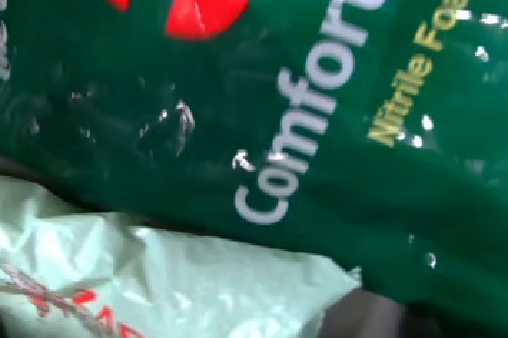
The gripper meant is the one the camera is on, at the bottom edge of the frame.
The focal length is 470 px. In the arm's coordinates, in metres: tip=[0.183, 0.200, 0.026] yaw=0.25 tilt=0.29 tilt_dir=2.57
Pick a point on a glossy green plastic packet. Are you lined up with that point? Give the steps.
Glossy green plastic packet: at (345, 85)
Spot straight below the gripper: (201, 331)
Gap right in the picture ≈ 0.024 m
Gap up in the picture ≈ 0.051 m
Picture right, in the arm's axes = (cos(yaw), sin(yaw)) = (cos(0.25), sin(0.25)) = (0.969, 0.247)
Picture up, in the arm's axes = (-sin(yaw), cos(yaw)) = (-0.247, 0.969)
Move = gap right × picture right + gap up × picture up = 0.024 × (0.969, 0.247) + 0.051 × (-0.247, 0.969) = (0.011, 0.055) m
Goal = tip + move = (0.183, 0.200) + (0.011, 0.055) = (0.194, 0.255) m
Length of the move = √(0.011² + 0.055²) = 0.056 m
Lined up (within 0.02 m)? 0.056 ≥ 0.02, so no
